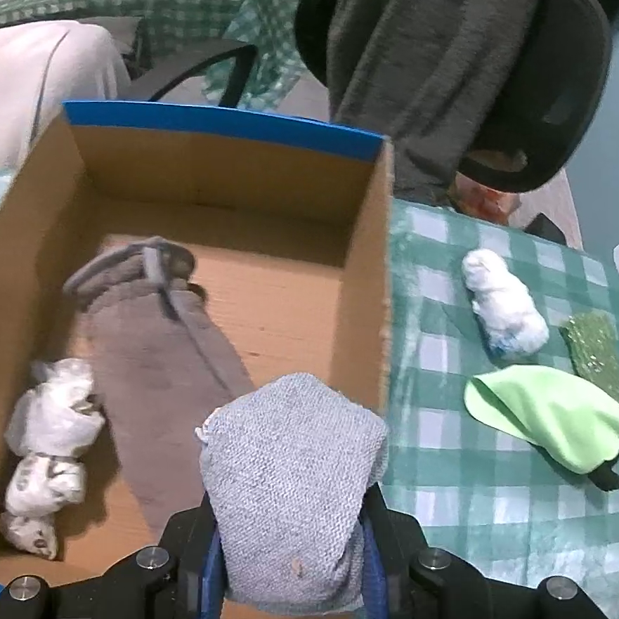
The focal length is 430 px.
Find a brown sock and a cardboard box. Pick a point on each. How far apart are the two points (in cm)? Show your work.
Brown sock: at (165, 365), depth ≈ 25.5 cm
Cardboard box: at (278, 206), depth ≈ 32.3 cm
Difference in the image plane ≈ 14.1 cm
Depth difference = 32.3 - 25.5 = 6.8 cm
Total distance = √(difference in the image plane² + depth difference²) = √(14.1² + 6.8²) = 15.7 cm
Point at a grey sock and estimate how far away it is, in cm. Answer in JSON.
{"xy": [290, 460], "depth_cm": 8.8}
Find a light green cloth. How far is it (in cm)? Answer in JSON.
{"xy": [544, 406], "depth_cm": 29.7}
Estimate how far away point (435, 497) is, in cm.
29.5
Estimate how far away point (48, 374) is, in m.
0.27
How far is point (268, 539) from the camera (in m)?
0.08
